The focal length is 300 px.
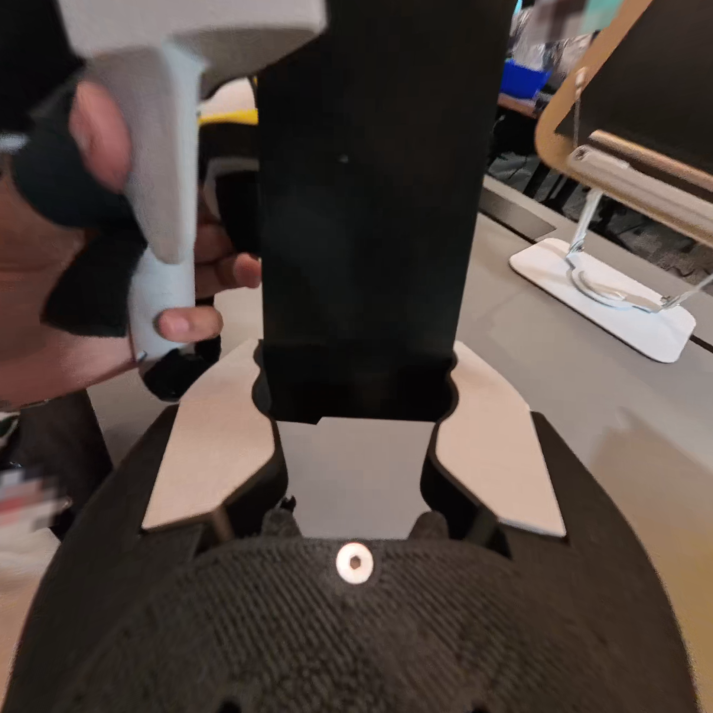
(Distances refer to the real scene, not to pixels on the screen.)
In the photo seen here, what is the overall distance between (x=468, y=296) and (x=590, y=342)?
148 millimetres

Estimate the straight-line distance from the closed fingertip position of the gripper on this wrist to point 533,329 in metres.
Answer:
0.287

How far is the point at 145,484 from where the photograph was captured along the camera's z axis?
0.066 metres

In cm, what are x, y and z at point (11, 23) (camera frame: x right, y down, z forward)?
(-8.1, -7.8, 7.0)

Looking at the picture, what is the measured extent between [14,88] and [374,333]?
0.397 feet

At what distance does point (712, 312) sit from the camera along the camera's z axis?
43.8 cm

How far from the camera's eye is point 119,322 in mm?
112

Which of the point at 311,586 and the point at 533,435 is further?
the point at 533,435

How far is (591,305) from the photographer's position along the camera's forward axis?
0.391 m

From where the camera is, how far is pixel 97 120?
7.2 cm

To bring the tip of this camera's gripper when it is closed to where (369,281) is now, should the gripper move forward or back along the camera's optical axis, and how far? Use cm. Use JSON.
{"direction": "back", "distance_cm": 4.3}

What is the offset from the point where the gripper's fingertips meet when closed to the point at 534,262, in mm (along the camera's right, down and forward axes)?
(260, -129, 290)

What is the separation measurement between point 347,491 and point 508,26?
22.0 cm

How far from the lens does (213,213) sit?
0.478 ft

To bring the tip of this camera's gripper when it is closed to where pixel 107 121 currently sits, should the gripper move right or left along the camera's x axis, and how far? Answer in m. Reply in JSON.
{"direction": "left", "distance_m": 0.061}

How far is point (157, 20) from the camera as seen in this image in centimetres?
6.4

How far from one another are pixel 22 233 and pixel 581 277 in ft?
1.754

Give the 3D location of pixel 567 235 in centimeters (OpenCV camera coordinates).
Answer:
(37.0, -21.2, 52.5)

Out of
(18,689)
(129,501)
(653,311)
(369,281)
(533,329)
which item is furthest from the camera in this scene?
(653,311)

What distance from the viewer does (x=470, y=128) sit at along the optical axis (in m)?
0.086

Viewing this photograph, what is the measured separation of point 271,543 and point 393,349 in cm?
7.4

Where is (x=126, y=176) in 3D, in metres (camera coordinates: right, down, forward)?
(-0.062, -0.049, 0.081)

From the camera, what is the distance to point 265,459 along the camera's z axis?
0.072 meters

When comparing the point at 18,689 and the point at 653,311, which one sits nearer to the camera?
the point at 18,689

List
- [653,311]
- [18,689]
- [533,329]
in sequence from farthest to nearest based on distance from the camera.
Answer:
[653,311] > [533,329] > [18,689]

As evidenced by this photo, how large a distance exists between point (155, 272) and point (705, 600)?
37.6 centimetres

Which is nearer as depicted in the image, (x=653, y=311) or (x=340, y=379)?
(x=340, y=379)
